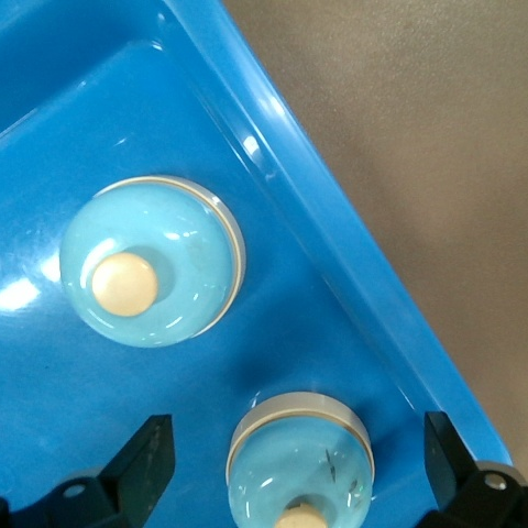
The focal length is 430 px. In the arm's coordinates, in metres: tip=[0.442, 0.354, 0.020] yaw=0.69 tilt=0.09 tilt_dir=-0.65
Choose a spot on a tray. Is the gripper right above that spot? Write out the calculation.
Tray: at (100, 92)
Spot straight below the gripper: (299, 414)
Error right in the image ≈ -0.070 m
Error up in the image ≈ 0.123 m
Image right, in the arm's axes = (cos(yaw), sin(yaw)) = (cos(0.69), sin(0.69)) = (0.771, 0.637)
Image up, in the arm's axes = (-sin(yaw), cos(yaw)) = (-0.637, 0.771)
Move = error right × image right + error up × image up = -0.070 × (0.771, 0.637) + 0.123 × (-0.637, 0.771) = (-0.132, 0.050) m
New position = tip + move = (0.442, 0.354) + (-0.132, 0.050) = (0.310, 0.404) m
Length of the move = √((-0.132)² + 0.050²) = 0.141 m
Lined up (within 0.02 m)? 0.141 ≥ 0.02, so no
